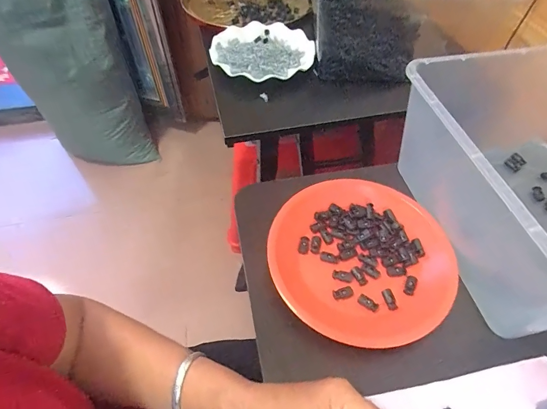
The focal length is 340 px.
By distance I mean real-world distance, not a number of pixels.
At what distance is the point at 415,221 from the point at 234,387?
0.27 metres

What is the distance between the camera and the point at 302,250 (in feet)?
1.26

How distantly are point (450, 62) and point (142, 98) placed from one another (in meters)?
1.38

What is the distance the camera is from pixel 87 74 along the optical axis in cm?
123.4

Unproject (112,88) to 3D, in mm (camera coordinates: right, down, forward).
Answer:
(-617, -445, 1301)

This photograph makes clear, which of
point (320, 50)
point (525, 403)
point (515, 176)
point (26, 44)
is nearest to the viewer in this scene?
point (525, 403)

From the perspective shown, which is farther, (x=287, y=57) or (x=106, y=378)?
(x=287, y=57)

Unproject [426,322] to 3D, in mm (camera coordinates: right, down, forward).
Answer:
(144, 112, 319)

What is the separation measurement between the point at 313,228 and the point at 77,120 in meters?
1.39

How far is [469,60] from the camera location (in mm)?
388

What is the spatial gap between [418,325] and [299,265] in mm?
128

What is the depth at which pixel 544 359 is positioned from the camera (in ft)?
1.03

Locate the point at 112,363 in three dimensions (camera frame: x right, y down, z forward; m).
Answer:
(-0.150, 0.149, 0.318)

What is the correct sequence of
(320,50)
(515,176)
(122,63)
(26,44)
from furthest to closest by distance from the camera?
1. (122,63)
2. (26,44)
3. (320,50)
4. (515,176)

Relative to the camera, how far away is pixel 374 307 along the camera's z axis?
34.7cm

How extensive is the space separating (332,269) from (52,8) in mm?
1269

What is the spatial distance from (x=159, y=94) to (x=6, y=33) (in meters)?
0.57

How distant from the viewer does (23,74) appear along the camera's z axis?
1246 millimetres

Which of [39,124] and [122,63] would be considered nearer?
[122,63]

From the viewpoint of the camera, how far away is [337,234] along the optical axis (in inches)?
15.68

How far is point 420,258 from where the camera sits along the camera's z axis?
0.38m

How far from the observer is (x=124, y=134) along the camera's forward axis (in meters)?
1.42

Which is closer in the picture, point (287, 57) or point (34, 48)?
point (287, 57)
